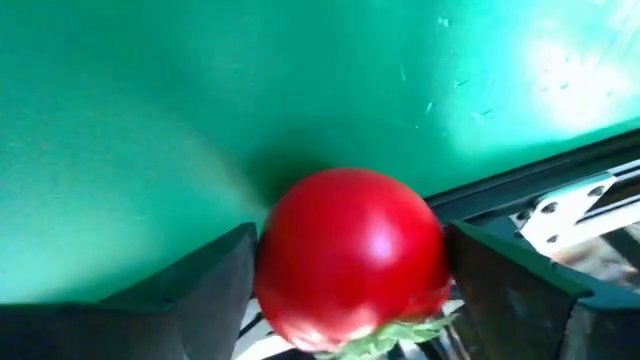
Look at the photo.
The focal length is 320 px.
The depth of the small bright red fruit is 0.088 m.
The width across the small bright red fruit works out to 0.060 m.
